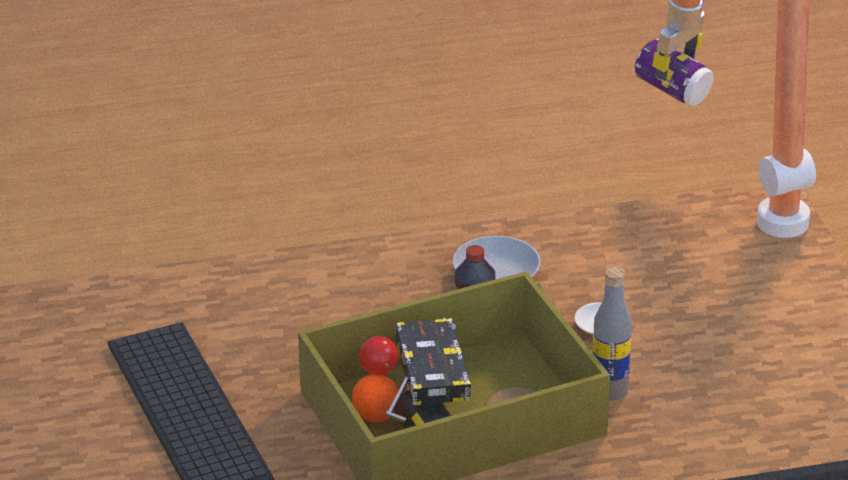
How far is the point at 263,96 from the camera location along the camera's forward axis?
6380 millimetres

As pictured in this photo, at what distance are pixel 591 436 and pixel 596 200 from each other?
1.957 meters

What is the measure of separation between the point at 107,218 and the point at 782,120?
2.028 meters

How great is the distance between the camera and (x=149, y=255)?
583.6 centimetres

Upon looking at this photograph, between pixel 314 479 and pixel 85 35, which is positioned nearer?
pixel 314 479

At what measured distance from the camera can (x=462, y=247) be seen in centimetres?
446.7

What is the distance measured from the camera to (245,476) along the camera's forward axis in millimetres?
4002

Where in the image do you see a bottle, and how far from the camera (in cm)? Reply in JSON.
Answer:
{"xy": [614, 334], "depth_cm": 409.9}

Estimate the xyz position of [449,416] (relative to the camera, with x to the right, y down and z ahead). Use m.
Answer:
(0.039, 0.267, 3.955)

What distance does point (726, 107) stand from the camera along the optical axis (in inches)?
249.04

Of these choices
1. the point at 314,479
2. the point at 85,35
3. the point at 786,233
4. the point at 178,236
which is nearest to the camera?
the point at 314,479

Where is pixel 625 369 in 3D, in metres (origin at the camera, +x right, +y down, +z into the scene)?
(0.320, 0.206, 4.151)

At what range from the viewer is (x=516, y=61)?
650.6 cm

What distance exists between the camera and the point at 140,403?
4164 mm

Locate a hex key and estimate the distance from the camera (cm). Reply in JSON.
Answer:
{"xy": [395, 402], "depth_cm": 402.0}

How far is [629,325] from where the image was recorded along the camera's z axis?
4.107 m

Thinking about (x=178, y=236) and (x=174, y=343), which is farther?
(x=178, y=236)

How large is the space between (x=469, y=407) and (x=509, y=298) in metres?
0.212

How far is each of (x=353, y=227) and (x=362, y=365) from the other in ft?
6.035
